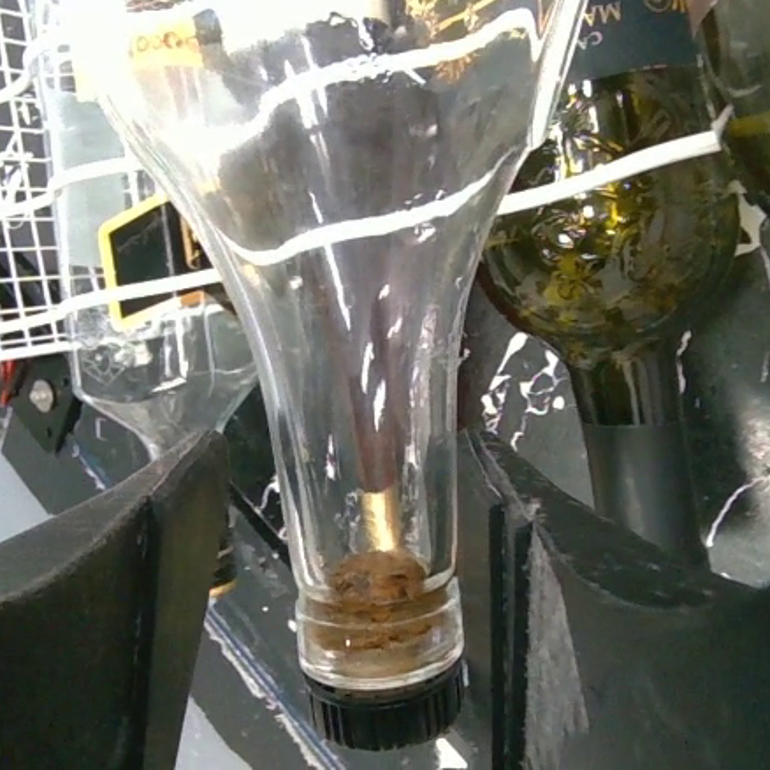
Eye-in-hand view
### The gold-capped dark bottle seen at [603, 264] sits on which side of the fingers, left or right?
The gold-capped dark bottle seen at [603, 264]? right.

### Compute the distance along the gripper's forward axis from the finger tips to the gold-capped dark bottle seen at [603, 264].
6.1 cm or so.

